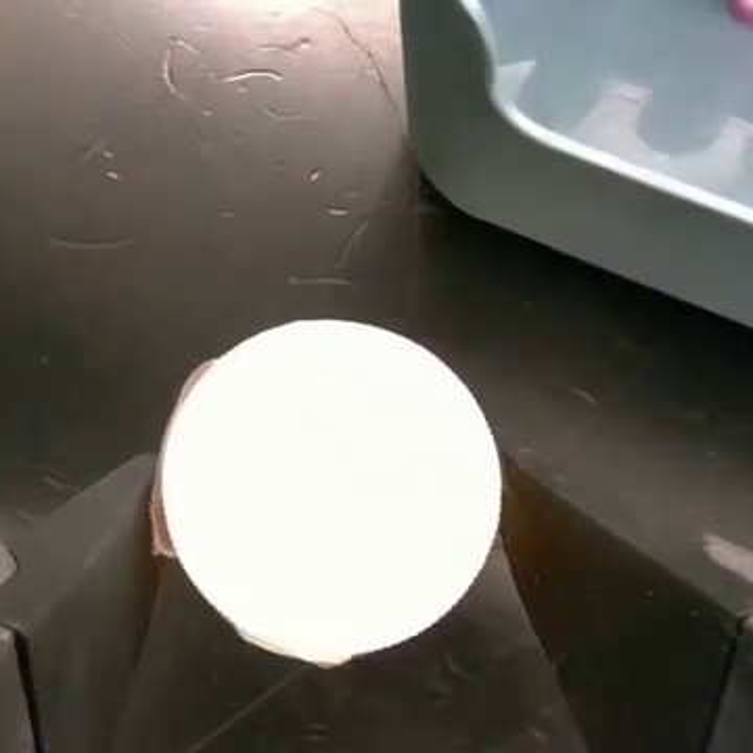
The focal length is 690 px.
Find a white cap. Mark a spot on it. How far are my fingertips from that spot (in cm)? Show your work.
Where the fingertips would meet: at (345, 490), depth ≈ 10.9 cm
White cap: at (333, 480), depth ≈ 9.1 cm
Forward = object depth − fingertip depth = 9.1 − 10.9 = -1.8 cm
Right of the fingertips ≈ -0.3 cm
Down from the fingertips ≈ -0.4 cm
Straight-line distance = √(forward² + right² + down²) = √((-1.8)² + (-0.3)² + (-0.4)²) = 1.9 cm
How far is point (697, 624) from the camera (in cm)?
6.4
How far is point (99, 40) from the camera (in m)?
0.209
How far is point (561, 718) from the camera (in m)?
0.138
